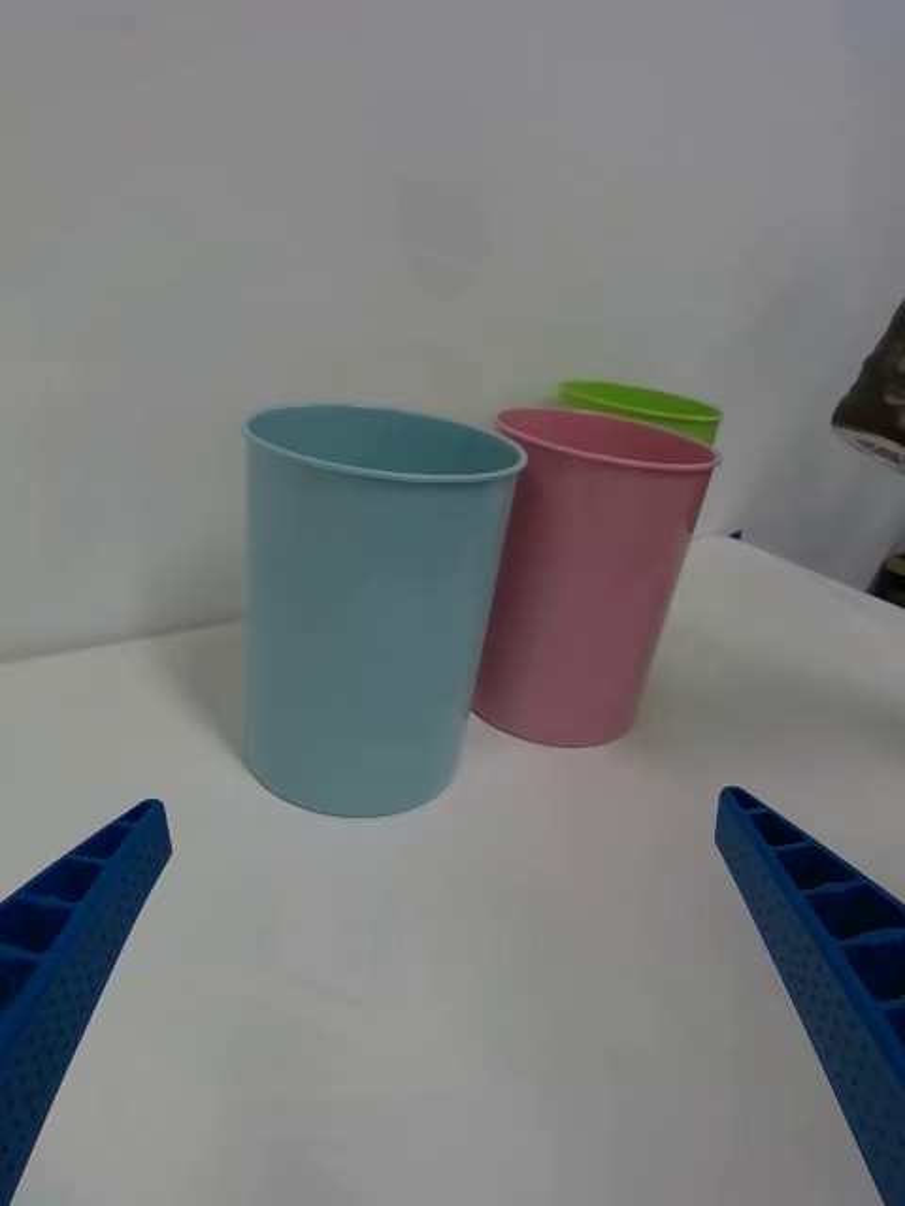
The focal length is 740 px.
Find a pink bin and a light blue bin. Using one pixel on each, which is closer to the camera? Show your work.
Pink bin: pixel (598, 537), depth ≈ 45.9 cm
Light blue bin: pixel (368, 575), depth ≈ 36.4 cm
Depths: 36.4 < 45.9
Closer to the camera: light blue bin
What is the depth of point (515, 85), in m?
0.55
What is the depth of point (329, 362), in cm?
55.6
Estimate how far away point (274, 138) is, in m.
0.47
